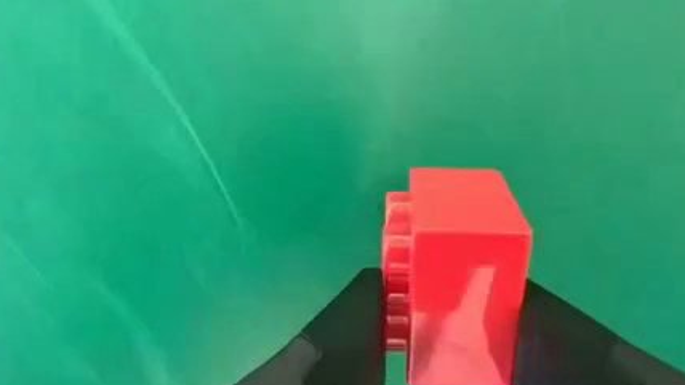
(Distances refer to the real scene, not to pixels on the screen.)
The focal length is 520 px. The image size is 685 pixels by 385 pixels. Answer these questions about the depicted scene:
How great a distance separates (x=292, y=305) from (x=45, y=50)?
0.080 meters

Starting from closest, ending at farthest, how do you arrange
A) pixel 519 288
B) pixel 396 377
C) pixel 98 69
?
pixel 519 288, pixel 98 69, pixel 396 377

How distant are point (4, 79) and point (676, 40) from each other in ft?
0.533

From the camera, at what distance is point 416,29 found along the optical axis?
124 millimetres

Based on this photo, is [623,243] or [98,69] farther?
[623,243]

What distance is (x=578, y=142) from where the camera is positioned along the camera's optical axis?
5.27 inches

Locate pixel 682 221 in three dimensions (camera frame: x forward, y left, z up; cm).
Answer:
(14.2, -10.0, -0.8)

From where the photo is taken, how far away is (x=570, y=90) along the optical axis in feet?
0.429

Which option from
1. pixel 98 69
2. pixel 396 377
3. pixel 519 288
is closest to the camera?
pixel 519 288

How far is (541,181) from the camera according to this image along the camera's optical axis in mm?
135

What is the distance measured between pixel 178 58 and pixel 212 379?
0.262 ft

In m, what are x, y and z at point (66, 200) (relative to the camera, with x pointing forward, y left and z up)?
(0.124, 0.062, -0.002)

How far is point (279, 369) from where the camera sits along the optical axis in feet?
0.212

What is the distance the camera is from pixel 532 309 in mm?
83

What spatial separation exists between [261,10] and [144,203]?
52 mm

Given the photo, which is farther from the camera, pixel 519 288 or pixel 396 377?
pixel 396 377

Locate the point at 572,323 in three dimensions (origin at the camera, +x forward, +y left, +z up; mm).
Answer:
(75, -35, -20)

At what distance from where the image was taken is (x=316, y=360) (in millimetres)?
67

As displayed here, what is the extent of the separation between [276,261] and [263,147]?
2.8cm

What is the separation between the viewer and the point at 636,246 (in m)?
0.142

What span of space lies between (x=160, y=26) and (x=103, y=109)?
0.022m

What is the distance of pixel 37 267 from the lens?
0.414 feet
